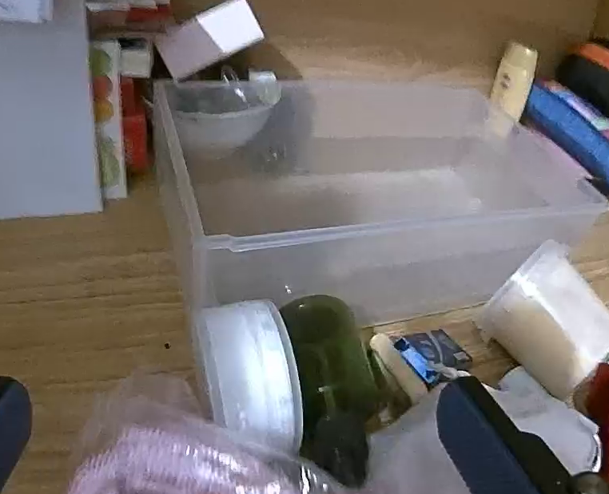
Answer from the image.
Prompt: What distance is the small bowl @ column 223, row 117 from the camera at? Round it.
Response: That's 31 centimetres.

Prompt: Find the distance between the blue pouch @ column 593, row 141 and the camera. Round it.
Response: About 40 centimetres from the camera.

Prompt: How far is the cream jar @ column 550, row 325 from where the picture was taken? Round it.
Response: Approximately 21 centimetres.

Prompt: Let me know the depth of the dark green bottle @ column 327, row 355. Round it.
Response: 20 centimetres, roughly.

